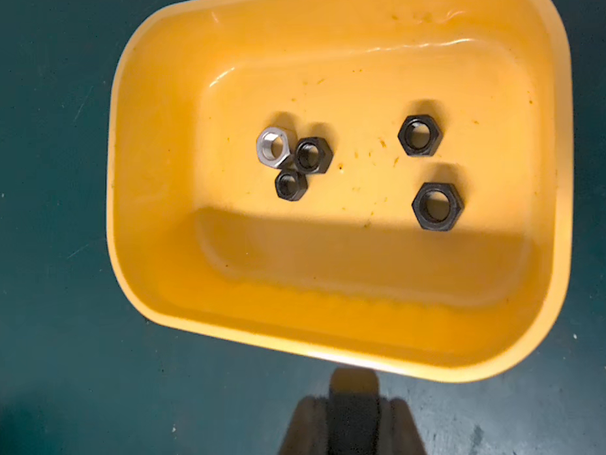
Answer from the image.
the surface at (451, 445)-the surface at (75, 332) closer to camera ... The surface at (451, 445)
the surface at (320, 378) range from camera ... 28.3 centimeters
depth to the surface at (486, 78) ... 22.1 centimeters
